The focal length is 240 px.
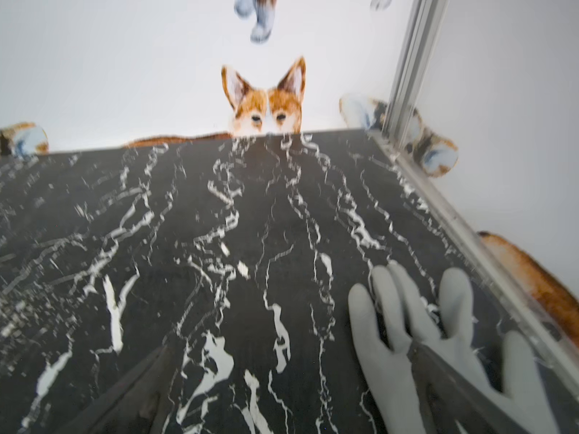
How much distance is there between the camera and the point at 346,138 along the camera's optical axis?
447mm

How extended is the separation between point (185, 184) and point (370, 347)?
0.999 ft

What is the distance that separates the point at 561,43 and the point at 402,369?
1.056 feet

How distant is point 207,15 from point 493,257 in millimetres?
517

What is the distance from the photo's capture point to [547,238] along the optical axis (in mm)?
255

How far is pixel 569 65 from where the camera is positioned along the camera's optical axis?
0.228m

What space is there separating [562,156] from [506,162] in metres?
0.055

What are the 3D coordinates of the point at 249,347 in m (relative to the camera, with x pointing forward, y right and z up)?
(0.199, -0.033, -0.100)

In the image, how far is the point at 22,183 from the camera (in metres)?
0.356

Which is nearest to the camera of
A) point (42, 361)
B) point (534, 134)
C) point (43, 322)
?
point (42, 361)

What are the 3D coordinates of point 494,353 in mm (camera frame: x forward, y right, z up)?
(190, 164, -102)

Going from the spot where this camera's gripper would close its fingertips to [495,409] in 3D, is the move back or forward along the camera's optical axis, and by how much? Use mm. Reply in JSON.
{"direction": "back", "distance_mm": 33}

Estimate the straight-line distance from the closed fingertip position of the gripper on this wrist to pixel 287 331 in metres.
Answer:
0.119

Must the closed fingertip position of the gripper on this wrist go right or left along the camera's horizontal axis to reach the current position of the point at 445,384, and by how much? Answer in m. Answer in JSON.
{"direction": "right", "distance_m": 0.046}

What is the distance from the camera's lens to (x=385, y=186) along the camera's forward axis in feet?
1.135

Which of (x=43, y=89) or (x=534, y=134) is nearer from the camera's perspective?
(x=534, y=134)

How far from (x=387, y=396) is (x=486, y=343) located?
4.07 inches

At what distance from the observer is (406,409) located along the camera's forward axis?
0.154 meters

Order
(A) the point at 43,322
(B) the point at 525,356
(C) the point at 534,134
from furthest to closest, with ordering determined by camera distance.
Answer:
1. (C) the point at 534,134
2. (A) the point at 43,322
3. (B) the point at 525,356

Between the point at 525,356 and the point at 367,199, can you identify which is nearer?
the point at 525,356

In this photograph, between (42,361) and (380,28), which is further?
(380,28)

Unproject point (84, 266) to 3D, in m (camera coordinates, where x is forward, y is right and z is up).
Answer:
(0.257, -0.215, -0.048)

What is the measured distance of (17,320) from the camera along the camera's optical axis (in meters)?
0.218

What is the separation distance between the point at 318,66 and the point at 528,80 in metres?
0.291

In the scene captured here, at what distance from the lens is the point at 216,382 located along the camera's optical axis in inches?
7.16

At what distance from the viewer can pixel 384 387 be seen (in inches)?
6.45

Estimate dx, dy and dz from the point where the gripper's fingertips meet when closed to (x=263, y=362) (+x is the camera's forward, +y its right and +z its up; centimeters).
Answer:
(9.6, -2.3, -5.6)
